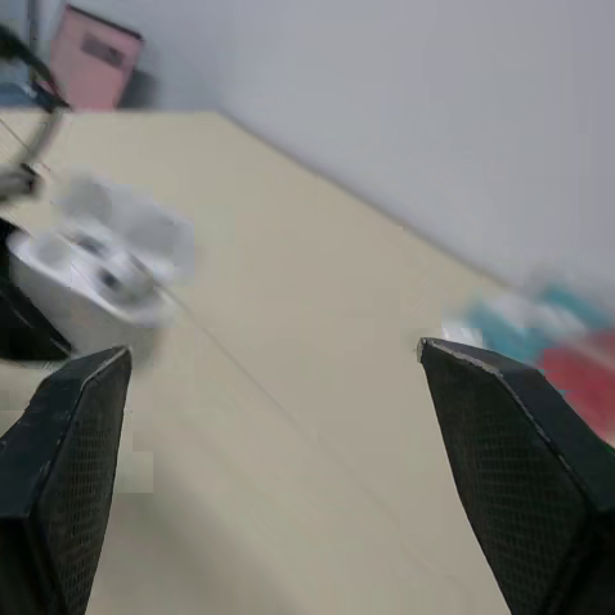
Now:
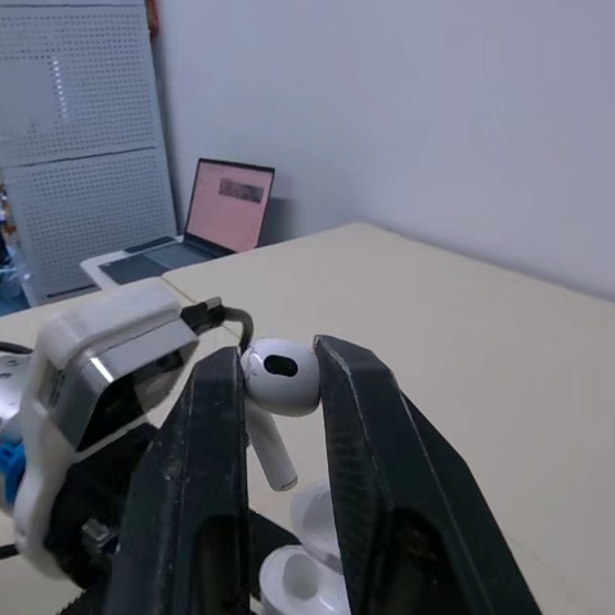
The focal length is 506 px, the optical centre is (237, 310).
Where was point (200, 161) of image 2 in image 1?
[67, 7]
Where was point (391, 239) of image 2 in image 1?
[242, 135]
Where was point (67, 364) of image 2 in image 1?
moved
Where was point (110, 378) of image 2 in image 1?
moved
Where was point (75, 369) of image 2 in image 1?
moved
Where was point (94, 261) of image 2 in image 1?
out of view
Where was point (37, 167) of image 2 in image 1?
out of view
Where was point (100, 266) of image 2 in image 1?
out of view
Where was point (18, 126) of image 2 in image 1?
out of view
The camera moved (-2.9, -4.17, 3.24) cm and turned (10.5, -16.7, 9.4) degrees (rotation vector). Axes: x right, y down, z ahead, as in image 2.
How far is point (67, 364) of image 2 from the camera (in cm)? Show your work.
In image 1: it moved, so can't triangulate
Estimated depth ≈ 13.4 cm
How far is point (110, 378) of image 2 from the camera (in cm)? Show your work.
In image 1: it moved, so can't triangulate
Estimated depth ≈ 13.0 cm
